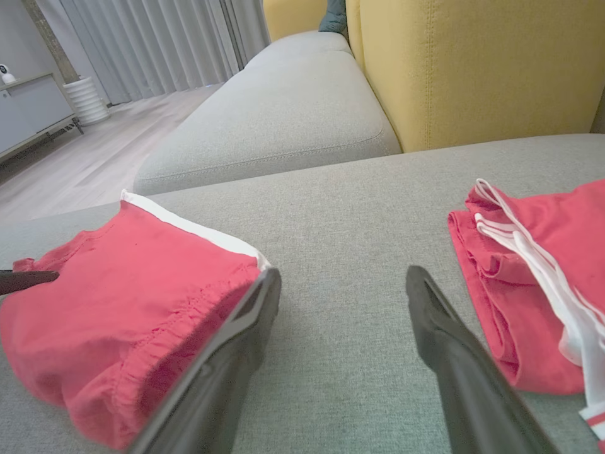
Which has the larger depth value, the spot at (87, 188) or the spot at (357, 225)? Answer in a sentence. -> In this photo, of the spot at (87, 188) and the spot at (357, 225), the more distant one is the spot at (87, 188).
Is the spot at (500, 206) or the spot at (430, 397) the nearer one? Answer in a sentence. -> The nearer to the camera, of the spot at (500, 206) and the spot at (430, 397), is the spot at (430, 397).
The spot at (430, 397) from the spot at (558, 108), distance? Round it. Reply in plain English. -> Straight-line distance, the spot at (430, 397) to the spot at (558, 108): 53 cm.
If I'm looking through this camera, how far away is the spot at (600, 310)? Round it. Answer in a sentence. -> From the lens, the spot at (600, 310) is about 14 cm away.
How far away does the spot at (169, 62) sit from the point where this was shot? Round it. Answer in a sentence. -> The scene depth at the spot at (169, 62) is 358 cm.
